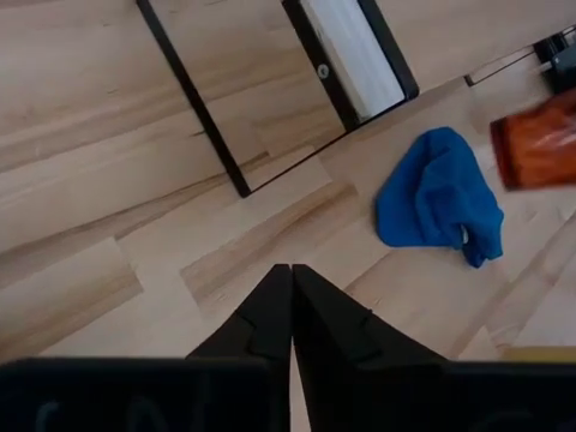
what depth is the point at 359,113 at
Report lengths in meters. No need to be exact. roughly 0.21 meters
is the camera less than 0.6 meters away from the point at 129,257 yes
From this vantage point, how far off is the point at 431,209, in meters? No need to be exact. roughly 0.43 meters
